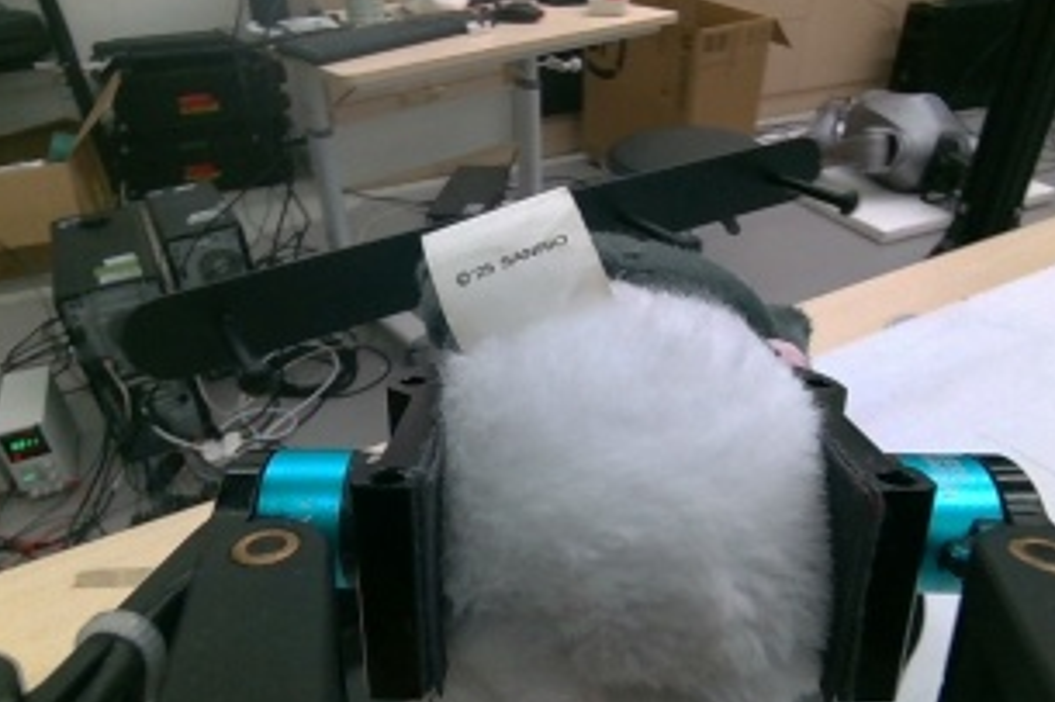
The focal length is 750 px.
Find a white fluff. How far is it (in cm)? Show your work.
Location: (617, 523)
Endpoints: (445, 524), (827, 561)
Apparent size = sqrt((827 - 445)**2 + (561 - 524)**2) = 384 px
Actual size ~ 4.1 cm
Depth = focal length * actual size / apparent size = 750 * 4.1 / 384 = 8.0 cm
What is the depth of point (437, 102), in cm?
185.9
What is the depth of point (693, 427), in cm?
8.3
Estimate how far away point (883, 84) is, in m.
3.257
